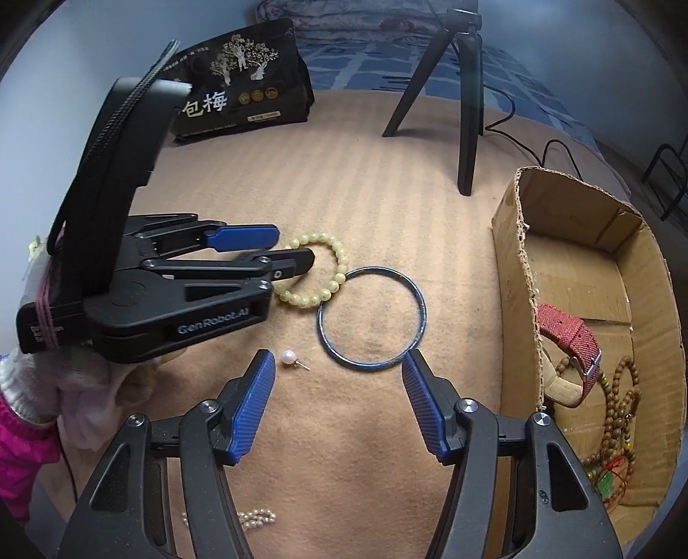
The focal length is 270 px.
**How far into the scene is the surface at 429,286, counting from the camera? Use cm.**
17.5 cm.

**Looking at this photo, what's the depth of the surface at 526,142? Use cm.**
24.9 cm.

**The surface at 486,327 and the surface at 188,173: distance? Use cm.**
36.5 cm.

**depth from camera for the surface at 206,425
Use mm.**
64 mm.

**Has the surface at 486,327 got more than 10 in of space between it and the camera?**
No.

